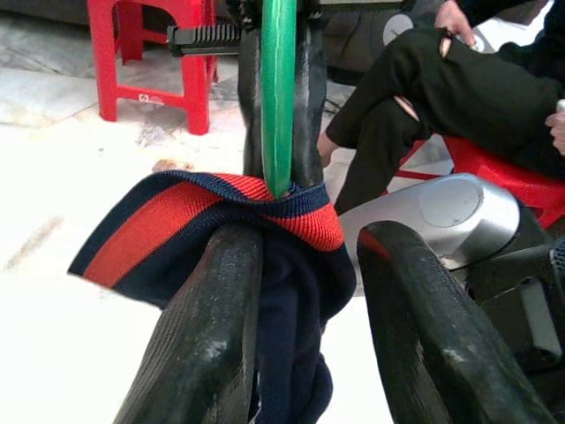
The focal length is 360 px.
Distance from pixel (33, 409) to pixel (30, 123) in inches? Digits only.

30.5

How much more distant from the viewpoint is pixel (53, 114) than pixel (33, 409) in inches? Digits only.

14.6

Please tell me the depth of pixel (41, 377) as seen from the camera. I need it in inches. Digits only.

28.6

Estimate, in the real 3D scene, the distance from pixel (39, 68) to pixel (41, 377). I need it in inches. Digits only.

37.6

